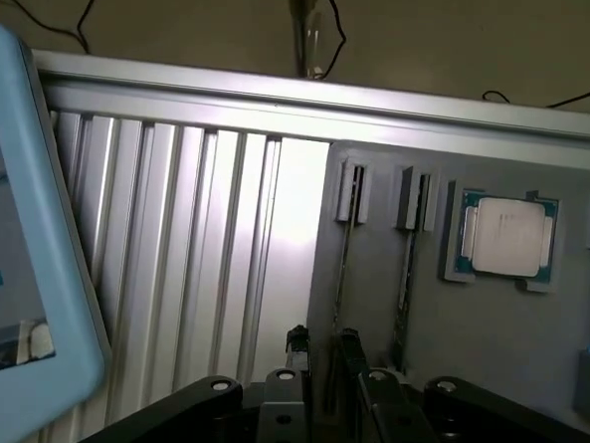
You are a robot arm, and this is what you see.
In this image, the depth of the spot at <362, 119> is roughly 25 cm.
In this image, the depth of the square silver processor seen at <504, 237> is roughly 22 cm.
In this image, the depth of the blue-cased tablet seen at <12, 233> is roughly 20 cm.
